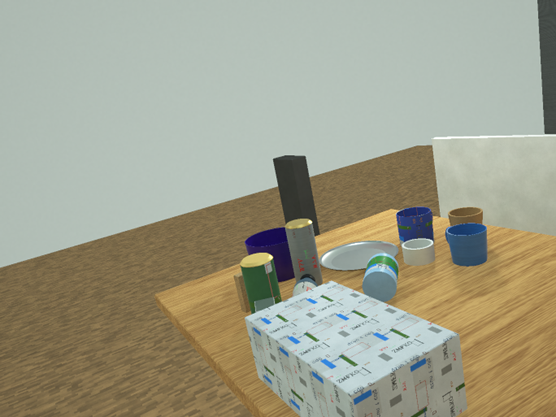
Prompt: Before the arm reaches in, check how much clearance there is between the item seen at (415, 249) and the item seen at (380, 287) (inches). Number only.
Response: 1.8

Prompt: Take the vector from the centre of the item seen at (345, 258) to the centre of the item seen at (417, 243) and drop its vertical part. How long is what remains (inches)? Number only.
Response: 5.2

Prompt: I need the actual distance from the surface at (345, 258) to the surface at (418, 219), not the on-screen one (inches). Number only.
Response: 7.0

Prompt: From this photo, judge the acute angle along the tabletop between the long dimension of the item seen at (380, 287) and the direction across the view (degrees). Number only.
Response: 74

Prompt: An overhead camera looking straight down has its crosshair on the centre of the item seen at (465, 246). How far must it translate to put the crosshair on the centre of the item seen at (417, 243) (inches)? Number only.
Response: 3.8

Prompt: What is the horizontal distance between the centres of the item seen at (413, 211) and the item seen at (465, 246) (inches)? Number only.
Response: 6.5

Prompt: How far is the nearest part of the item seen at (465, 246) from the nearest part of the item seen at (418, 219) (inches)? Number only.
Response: 2.2

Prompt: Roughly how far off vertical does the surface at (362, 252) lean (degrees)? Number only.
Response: 89

